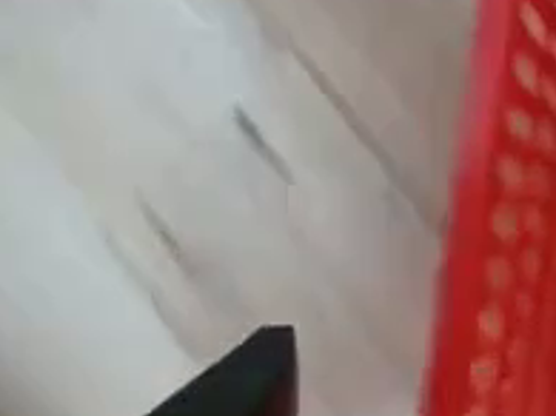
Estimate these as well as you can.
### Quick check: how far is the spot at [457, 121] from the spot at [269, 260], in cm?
4.5 centimetres

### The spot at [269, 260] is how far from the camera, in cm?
18.0 centimetres

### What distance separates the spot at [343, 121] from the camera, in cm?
17.6 centimetres

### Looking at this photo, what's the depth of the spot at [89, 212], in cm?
19.0 centimetres

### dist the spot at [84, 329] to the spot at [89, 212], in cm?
2.4 centimetres

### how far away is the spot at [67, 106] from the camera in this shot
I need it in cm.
19.2 centimetres

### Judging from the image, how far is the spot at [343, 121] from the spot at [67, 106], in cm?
5.8 centimetres

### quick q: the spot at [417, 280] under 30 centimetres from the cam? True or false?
true

